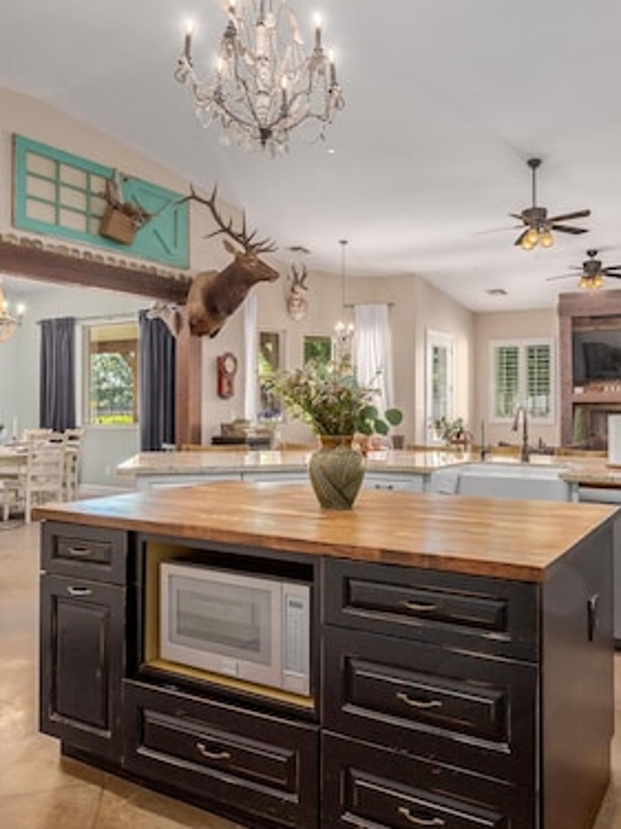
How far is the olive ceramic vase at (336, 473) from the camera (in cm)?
236.5
